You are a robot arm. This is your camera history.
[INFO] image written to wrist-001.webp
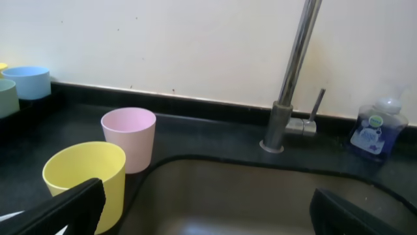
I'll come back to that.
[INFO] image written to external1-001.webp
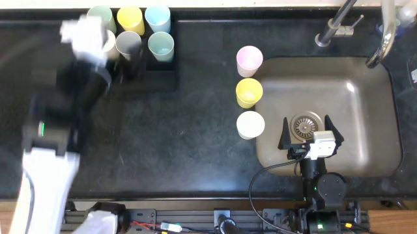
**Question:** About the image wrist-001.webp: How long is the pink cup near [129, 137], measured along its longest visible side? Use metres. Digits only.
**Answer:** 0.104

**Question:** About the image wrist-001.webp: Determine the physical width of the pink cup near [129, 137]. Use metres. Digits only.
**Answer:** 0.066

